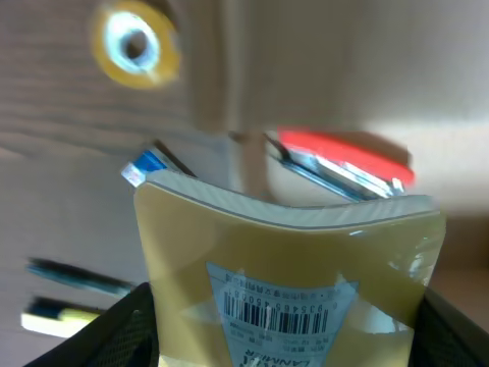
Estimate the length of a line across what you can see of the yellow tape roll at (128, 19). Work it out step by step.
Real span ≈ 5.8 cm
Opposite edges: (92, 44), (174, 44)
Span in pixels = 174 - 92 = 82 px
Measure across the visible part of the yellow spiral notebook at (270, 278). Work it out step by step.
Real span ≈ 6.6 cm
Opposite edges: (148, 266), (423, 293)
Span in pixels = √((423 - 148)² + (293 - 266)²) = 276 px
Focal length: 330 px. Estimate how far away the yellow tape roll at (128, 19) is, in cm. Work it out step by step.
Distance from the camera = focal length × real span / span in pixels = 330 × 5.8 / 82 = 23.3 cm
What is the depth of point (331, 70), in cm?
14.3
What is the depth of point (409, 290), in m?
0.07
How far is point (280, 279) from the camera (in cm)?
6.9
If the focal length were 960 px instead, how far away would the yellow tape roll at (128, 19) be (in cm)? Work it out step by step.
Distance from the camera = focal length × real span / span in pixels = 960 × 5.8 / 82 = 67.9 cm
